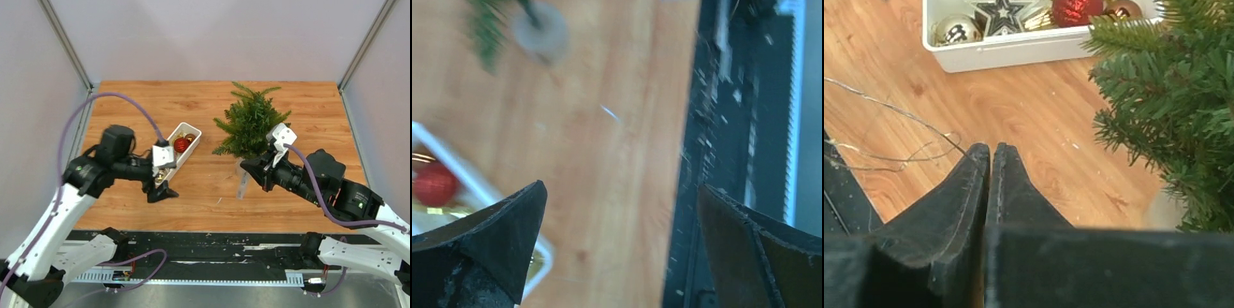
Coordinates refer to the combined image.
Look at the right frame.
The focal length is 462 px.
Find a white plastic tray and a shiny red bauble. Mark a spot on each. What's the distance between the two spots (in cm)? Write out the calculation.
White plastic tray: at (1027, 50), depth ≈ 53.1 cm
Shiny red bauble: at (1077, 3), depth ≈ 50.6 cm
Difference in the image plane ≈ 7.3 cm
Depth difference = 53.1 - 50.6 = 2.5 cm
Total distance = √(difference in the image plane² + depth difference²) = √(7.3² + 2.5²) = 7.7 cm
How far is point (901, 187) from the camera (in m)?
0.500
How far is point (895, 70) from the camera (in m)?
0.575
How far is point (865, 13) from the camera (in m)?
0.625
